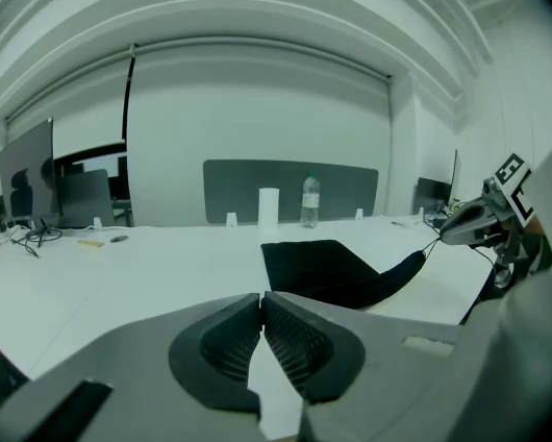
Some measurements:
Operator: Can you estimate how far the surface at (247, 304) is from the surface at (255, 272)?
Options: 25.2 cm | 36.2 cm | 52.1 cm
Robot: 25.2 cm
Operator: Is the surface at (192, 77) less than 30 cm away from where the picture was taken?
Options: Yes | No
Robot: No
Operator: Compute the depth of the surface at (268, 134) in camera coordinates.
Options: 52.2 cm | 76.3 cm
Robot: 76.3 cm
